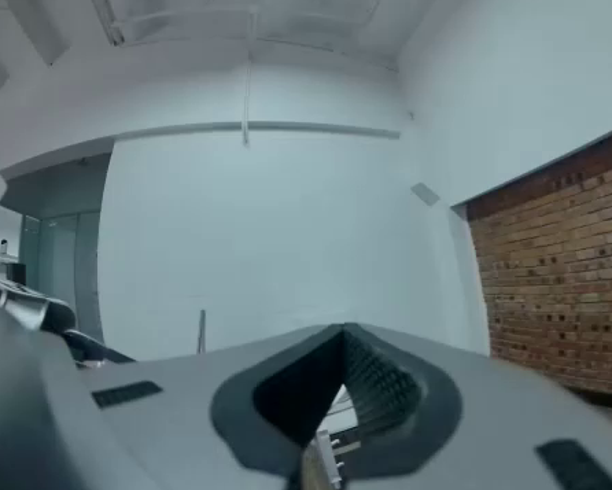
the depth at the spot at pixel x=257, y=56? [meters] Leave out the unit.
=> 1.349
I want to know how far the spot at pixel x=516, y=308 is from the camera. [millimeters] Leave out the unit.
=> 918
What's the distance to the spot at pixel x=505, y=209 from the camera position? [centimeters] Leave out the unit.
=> 94.4
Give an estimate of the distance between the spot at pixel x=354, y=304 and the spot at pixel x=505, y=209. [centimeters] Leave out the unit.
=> 117.1
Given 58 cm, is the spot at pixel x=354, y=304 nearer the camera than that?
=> No.
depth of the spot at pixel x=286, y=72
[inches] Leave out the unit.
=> 53.8
